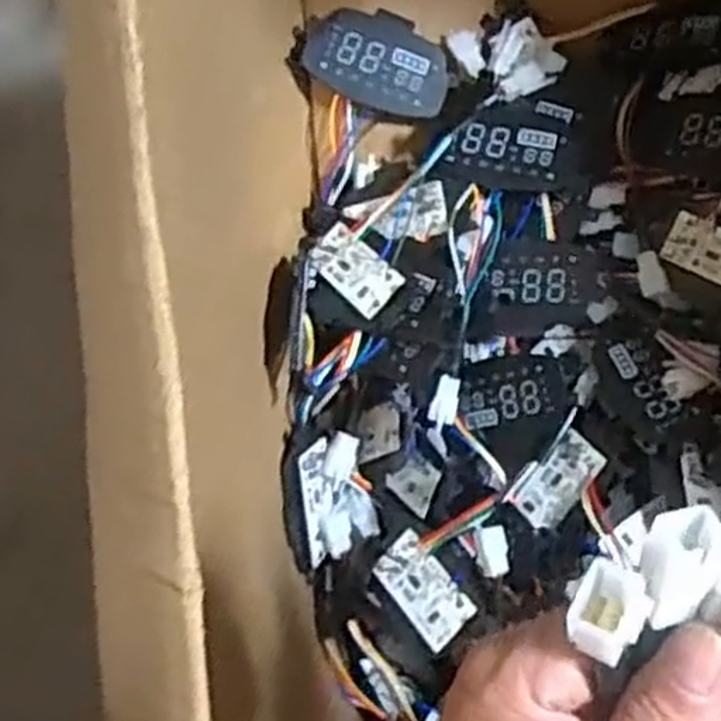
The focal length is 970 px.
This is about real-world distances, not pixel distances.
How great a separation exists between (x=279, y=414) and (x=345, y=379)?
51mm

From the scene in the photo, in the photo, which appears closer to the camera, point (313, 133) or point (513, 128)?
point (513, 128)

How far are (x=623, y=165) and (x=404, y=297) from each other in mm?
187

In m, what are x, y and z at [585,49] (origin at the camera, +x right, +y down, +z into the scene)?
(0.164, -0.229, 0.684)

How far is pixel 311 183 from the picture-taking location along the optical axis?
74.7 cm

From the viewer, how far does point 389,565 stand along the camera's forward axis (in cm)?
71.0

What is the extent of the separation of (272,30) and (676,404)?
382mm

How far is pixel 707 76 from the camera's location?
663 millimetres

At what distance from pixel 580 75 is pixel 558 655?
517 millimetres

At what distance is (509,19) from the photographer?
2.296ft

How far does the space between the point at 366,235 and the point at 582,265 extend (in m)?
0.154

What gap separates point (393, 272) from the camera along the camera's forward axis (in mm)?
663

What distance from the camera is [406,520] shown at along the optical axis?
2.385ft

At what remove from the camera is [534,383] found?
2.253 feet

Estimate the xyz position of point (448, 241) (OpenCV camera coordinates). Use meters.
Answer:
(0.062, -0.083, 0.670)

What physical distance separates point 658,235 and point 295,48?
0.986ft

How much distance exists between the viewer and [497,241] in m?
0.673

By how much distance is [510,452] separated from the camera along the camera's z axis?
693mm

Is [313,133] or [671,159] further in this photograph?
[313,133]

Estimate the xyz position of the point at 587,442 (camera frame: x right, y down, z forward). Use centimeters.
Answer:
(16.0, 5.7, 67.3)
